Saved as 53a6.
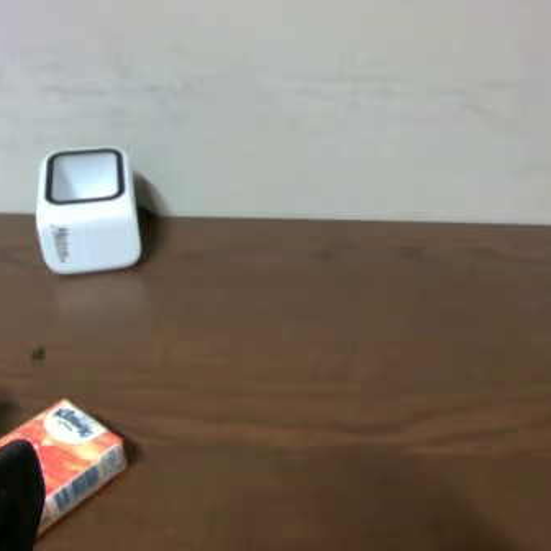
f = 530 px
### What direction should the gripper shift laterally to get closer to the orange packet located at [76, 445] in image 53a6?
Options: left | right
left

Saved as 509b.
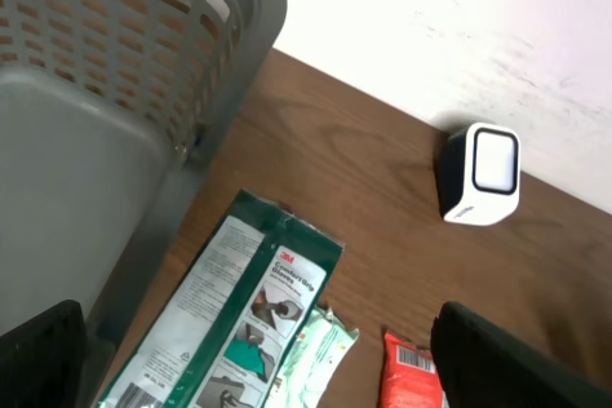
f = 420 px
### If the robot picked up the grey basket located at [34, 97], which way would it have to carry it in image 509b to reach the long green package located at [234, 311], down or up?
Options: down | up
down

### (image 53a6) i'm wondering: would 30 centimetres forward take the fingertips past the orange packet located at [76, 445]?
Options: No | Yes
Yes

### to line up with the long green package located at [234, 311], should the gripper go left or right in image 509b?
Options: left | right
left

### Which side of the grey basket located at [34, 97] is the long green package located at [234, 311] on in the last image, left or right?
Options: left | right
right

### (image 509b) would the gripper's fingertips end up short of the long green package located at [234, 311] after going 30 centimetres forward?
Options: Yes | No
No

